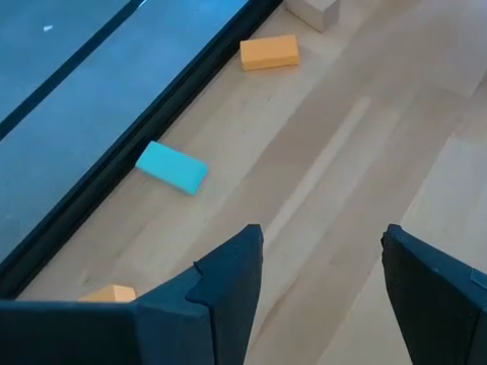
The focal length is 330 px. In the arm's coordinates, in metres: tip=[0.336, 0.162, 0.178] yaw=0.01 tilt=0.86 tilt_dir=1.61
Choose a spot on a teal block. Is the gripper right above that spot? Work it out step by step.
Teal block: at (171, 166)
Going straight down, the gripper lands at: (313, 318)
Error right in the picture ~ -0.128 m
Error up in the picture ~ 0.129 m
Picture right, in the arm's axes = (cos(yaw), sin(yaw)) = (cos(0.01), sin(0.01)) = (1.000, 0.010)
Picture up, in the arm's axes = (-sin(yaw), cos(yaw)) = (-0.010, 1.000)
Move = error right * picture right + error up * picture up = -0.128 * (1.000, 0.010) + 0.129 * (-0.010, 1.000) = (-0.129, 0.128) m
Goal = tip + move = (0.336, 0.162) + (-0.129, 0.128) = (0.207, 0.290) m
Length of the move = sqrt((-0.129)**2 + 0.128**2) = 0.182 m
Lined up (within 0.02 m)? 0.182 >= 0.02, so no
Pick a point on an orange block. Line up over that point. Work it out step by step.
Orange block: at (268, 53)
Going straight down, the gripper lands at: (313, 318)
Error right in the picture ~ -0.040 m
Error up in the picture ~ 0.259 m
Picture right, in the arm's axes = (cos(yaw), sin(yaw)) = (cos(0.01), sin(0.01)) = (1.000, 0.010)
Picture up, in the arm's axes = (-sin(yaw), cos(yaw)) = (-0.010, 1.000)
Move = error right * picture right + error up * picture up = -0.040 * (1.000, 0.010) + 0.259 * (-0.010, 1.000) = (-0.043, 0.259) m
Goal = tip + move = (0.336, 0.162) + (-0.043, 0.259) = (0.293, 0.421) m
Length of the move = sqrt((-0.043)**2 + 0.259**2) = 0.263 m
Lined up before the move (within 0.02 m)? 0.263 >= 0.02, so no
